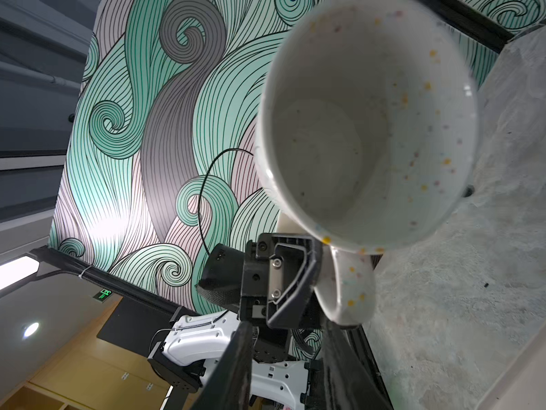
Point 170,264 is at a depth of 75 cm.
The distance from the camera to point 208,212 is 70 cm.
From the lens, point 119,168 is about 70 cm away.
